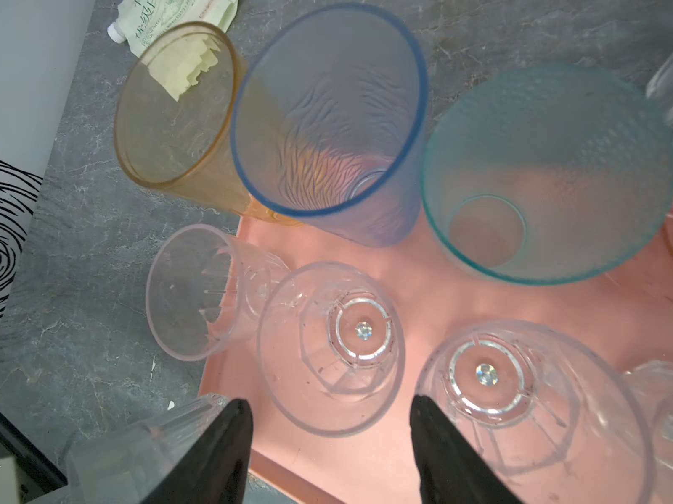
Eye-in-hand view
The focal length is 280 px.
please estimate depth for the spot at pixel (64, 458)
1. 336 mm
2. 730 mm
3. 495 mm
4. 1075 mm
1. 336 mm
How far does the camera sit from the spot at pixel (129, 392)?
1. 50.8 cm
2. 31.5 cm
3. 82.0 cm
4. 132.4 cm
2. 31.5 cm
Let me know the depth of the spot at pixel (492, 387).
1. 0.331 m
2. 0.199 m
2. 0.199 m
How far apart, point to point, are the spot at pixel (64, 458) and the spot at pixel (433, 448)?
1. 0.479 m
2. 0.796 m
1. 0.479 m
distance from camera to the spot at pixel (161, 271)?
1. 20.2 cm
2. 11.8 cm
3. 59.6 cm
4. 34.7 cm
1. 20.2 cm
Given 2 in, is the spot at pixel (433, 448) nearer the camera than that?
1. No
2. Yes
1. No
